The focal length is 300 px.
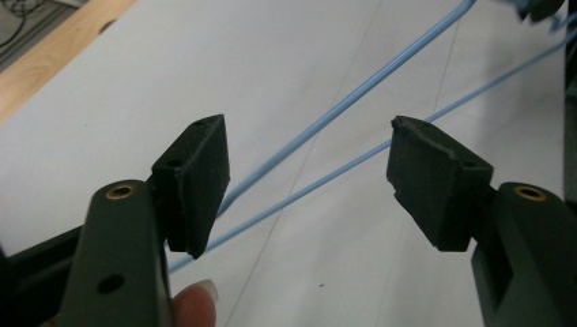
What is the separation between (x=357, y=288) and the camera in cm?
20.7

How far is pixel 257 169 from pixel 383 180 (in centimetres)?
10.6

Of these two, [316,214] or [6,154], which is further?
[6,154]

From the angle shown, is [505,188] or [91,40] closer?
[505,188]

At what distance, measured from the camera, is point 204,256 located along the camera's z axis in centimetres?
22.2

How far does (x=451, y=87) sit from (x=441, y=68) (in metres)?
0.026

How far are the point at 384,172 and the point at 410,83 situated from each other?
10.6 cm

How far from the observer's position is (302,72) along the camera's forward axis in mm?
309

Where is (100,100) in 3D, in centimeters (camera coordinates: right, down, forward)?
(-19.6, -6.6, 30.5)

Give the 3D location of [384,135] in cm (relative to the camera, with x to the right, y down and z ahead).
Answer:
(8.7, -2.6, 26.7)

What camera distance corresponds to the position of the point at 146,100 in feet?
0.990

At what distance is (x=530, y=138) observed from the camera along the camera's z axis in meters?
0.257

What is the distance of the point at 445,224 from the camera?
84mm

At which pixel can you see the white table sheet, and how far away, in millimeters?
[102, 102], 303 millimeters

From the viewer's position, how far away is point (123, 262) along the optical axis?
56 mm

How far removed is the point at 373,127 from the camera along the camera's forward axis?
0.893ft

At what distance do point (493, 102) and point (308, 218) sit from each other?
21.0 centimetres

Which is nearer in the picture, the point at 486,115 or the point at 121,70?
the point at 486,115
